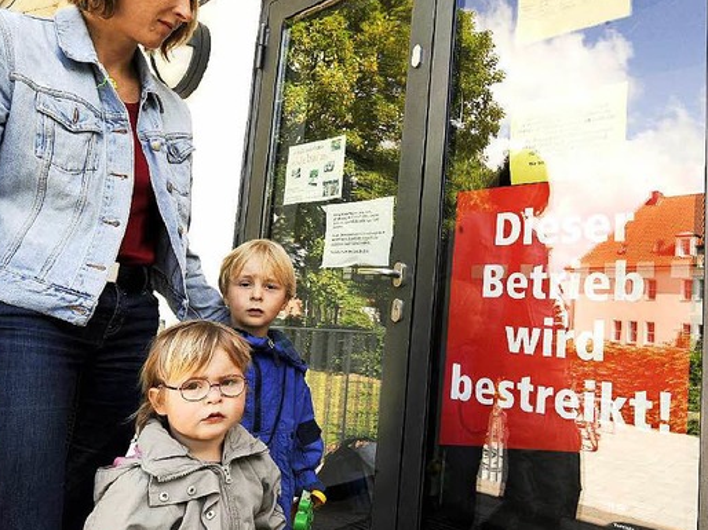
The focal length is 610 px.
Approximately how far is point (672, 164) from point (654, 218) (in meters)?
0.14

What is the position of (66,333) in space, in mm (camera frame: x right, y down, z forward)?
(-491, 118, 1028)

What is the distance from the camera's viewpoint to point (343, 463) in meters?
2.24

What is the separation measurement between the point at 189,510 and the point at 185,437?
139mm

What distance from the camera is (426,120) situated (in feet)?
6.81

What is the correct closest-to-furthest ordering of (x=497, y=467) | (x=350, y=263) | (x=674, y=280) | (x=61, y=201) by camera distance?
(x=61, y=201)
(x=674, y=280)
(x=497, y=467)
(x=350, y=263)

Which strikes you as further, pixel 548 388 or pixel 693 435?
pixel 548 388

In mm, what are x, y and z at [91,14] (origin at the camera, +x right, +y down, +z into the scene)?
(-487, -465, 1114)

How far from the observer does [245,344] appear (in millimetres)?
1312

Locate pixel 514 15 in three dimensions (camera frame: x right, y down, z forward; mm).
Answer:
(513, -797, 1963)

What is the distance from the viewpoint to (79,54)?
1.08 meters

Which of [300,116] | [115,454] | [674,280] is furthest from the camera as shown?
[300,116]

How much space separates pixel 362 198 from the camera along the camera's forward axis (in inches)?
91.8

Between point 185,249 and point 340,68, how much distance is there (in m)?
1.59

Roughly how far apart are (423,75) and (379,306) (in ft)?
2.68

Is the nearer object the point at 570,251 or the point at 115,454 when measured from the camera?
the point at 115,454

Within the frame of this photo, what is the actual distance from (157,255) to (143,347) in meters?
0.19

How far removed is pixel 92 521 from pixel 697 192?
1.50 meters

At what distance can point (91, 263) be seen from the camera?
1031 mm

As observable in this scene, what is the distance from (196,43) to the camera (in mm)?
3189

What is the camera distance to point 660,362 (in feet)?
4.96

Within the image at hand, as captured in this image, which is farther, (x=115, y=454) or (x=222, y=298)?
(x=222, y=298)

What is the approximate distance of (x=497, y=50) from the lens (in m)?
1.99
